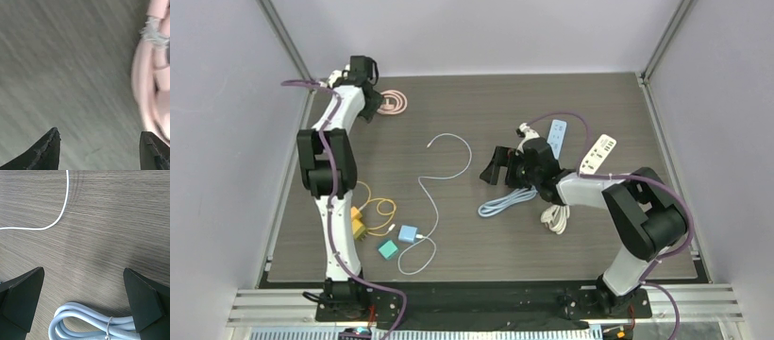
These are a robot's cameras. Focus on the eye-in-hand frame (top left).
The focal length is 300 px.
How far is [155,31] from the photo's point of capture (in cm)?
17.6

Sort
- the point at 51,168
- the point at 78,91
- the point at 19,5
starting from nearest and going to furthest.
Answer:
the point at 51,168 → the point at 19,5 → the point at 78,91

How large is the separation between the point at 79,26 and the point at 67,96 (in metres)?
0.044

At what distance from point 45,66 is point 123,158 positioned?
0.087 m

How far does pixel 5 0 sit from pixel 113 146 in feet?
0.380

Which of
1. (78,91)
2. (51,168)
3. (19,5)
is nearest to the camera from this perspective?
(51,168)

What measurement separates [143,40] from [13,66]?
0.079 m

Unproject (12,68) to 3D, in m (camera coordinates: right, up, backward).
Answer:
(-0.042, 0.009, -0.178)

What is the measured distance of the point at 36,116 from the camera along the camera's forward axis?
7.42 inches

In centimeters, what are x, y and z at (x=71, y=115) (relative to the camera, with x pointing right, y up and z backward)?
(-0.9, -2.0, -19.4)

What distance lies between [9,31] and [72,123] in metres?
0.069

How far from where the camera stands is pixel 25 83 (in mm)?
182

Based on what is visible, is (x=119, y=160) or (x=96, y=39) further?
(x=119, y=160)

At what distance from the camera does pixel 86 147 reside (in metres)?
0.202

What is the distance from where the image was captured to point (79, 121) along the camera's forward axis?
0.643ft

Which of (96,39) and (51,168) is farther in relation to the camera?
(96,39)

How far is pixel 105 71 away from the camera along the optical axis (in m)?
0.192

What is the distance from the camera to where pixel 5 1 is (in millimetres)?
169

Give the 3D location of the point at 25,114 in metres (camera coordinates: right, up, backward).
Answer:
(-0.037, -0.018, -0.187)

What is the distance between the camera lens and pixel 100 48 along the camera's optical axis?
187 millimetres

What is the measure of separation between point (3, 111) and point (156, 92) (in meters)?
0.096

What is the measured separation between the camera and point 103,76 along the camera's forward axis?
0.193m
